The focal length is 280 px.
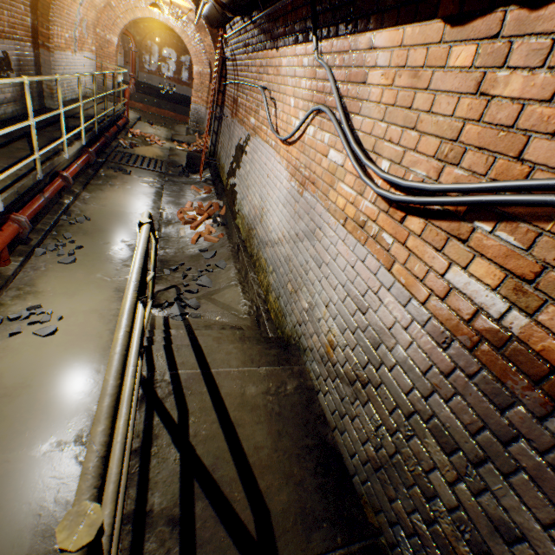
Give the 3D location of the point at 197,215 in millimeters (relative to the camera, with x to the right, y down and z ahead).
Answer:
(-1872, -1447, 6477)

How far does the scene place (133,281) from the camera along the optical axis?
1.05 metres

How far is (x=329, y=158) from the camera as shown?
96.0 inches

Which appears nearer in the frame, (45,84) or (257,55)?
(257,55)

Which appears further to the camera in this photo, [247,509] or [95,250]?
[95,250]

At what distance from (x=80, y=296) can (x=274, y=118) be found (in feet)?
11.9

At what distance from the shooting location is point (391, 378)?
164cm

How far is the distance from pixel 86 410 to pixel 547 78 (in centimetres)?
381

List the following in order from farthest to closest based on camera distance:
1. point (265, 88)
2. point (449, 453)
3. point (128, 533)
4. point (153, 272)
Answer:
point (265, 88) > point (153, 272) > point (128, 533) > point (449, 453)

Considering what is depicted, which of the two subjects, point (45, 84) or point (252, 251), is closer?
point (252, 251)

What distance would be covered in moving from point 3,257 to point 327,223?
4.16 m

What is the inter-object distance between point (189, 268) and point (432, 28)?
13.6 ft

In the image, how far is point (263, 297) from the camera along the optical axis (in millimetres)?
3793

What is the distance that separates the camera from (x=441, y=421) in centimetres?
133

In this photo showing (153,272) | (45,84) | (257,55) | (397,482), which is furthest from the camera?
(45,84)

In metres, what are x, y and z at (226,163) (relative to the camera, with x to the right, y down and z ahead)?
(-1.33, -2.99, 7.27)

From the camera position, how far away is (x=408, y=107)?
1573mm

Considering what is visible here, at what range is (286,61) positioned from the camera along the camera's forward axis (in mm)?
3295

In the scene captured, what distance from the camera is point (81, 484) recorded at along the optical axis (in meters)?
0.54

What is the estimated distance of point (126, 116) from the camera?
11500mm

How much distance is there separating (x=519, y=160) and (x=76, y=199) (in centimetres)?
720

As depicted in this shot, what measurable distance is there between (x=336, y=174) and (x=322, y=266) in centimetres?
78

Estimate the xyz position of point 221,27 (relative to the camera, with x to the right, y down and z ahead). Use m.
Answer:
(-0.87, -3.87, 4.29)
